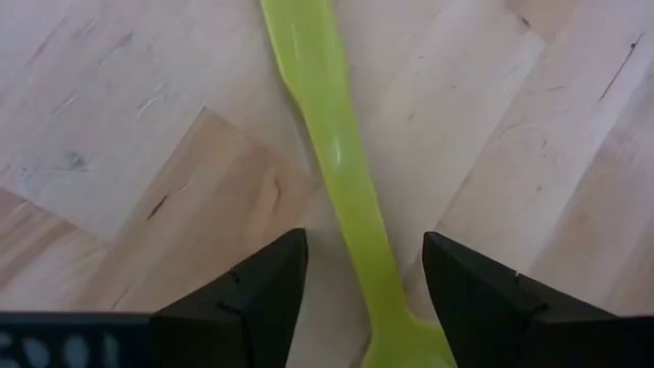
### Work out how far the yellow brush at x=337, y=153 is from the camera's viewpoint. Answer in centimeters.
Approx. 10.9cm

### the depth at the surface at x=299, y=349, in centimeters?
Approx. 11.3cm

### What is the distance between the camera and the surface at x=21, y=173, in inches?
Approx. 3.6in

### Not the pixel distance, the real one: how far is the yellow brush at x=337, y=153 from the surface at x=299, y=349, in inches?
Approx. 2.7in

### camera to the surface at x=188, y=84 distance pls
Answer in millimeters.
Approx. 101mm

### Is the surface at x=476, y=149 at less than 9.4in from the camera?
Yes

